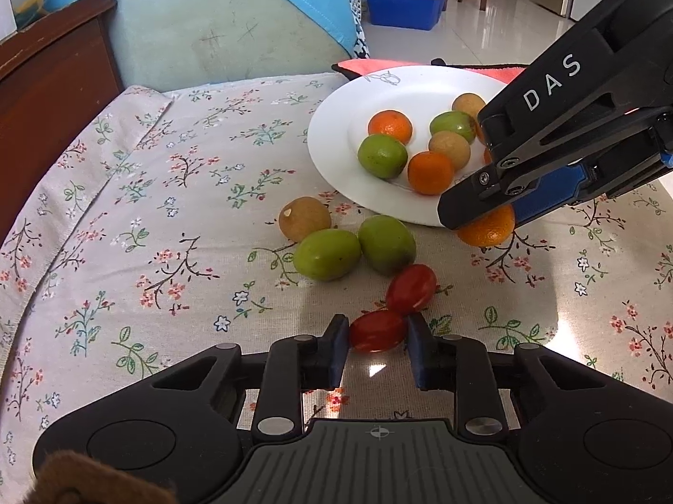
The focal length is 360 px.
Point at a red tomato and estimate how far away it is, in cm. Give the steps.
Position in the image: (413, 287)
Edge pixels: (392, 279), (430, 299)
Size in pixels = sqrt((430 - 392)^2 + (299 - 279)^2) = 43 px
Real size: about 2.1 cm
Distance from the camera = focal length * real size / size in pixels = 360 * 2.1 / 43 = 17.6 cm
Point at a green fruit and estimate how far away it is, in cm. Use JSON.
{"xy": [386, 242], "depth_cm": 18.4}
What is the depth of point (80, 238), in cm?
21.4
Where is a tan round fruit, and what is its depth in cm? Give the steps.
Position in the image: (305, 216)
Edge pixels: (280, 228), (325, 207)
Size in pixels = sqrt((325 - 280)^2 + (228 - 207)^2) = 50 px
Real size: about 2.9 cm
Distance from the camera = focal length * real size / size in pixels = 360 * 2.9 / 50 = 20.9 cm
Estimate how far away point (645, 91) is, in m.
0.070
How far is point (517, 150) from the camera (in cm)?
9.7
